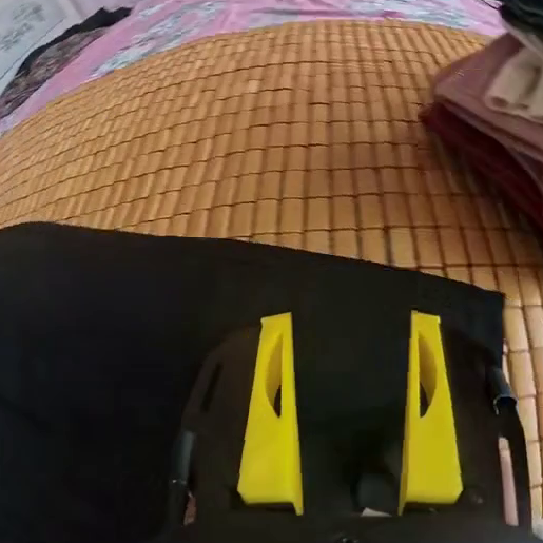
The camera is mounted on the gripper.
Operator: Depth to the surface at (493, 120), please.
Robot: 6.1 in.
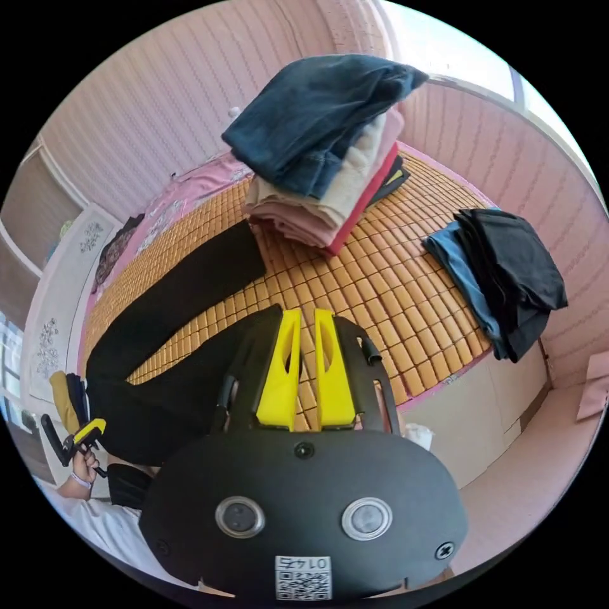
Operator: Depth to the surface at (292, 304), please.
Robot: 10.7 in.
